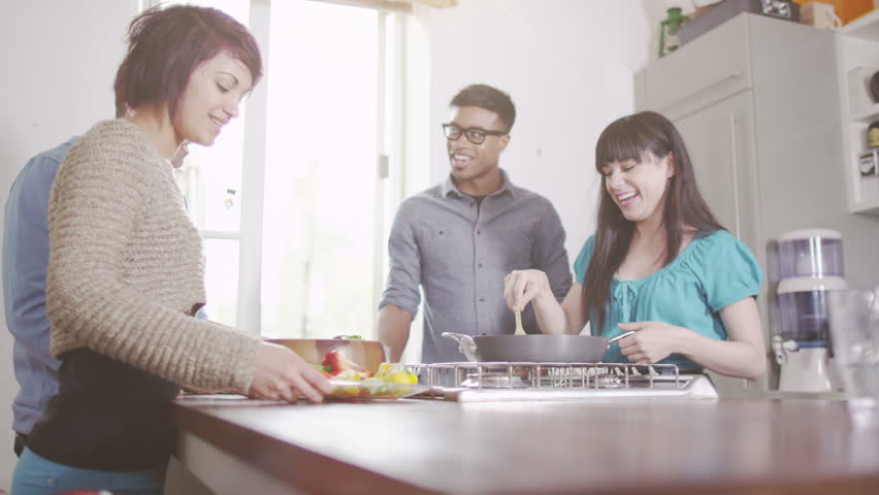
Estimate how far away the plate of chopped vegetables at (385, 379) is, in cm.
79.5
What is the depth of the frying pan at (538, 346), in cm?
92.5
